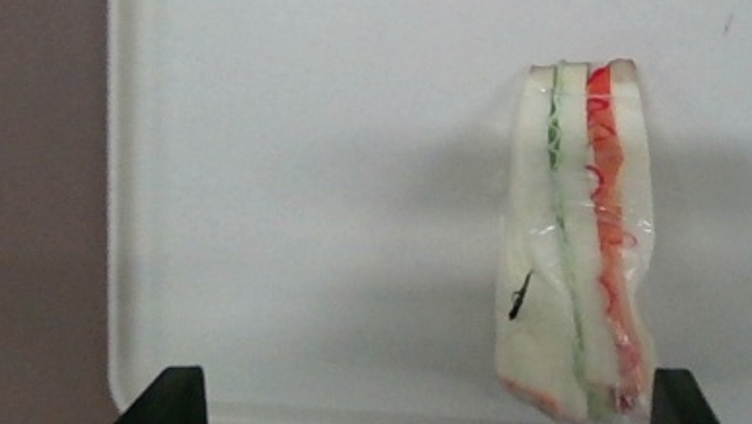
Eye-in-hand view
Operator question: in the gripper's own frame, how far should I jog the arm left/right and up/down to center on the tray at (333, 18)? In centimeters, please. left 5.4 centimeters, then up 7.5 centimeters
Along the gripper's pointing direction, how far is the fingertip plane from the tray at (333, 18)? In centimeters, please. 17.1 centimeters
